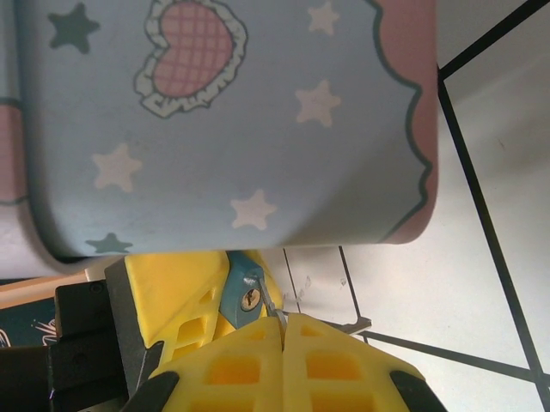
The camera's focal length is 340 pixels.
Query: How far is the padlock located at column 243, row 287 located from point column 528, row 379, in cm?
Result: about 9.5 centimetres
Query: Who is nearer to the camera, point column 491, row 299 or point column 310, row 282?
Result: point column 491, row 299
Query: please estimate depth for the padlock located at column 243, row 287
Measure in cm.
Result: about 11.9 centimetres
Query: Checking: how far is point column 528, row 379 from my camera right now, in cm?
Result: about 10.5 centimetres
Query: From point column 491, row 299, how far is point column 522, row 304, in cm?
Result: about 1.0 centimetres
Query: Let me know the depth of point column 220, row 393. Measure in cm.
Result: about 5.8 centimetres
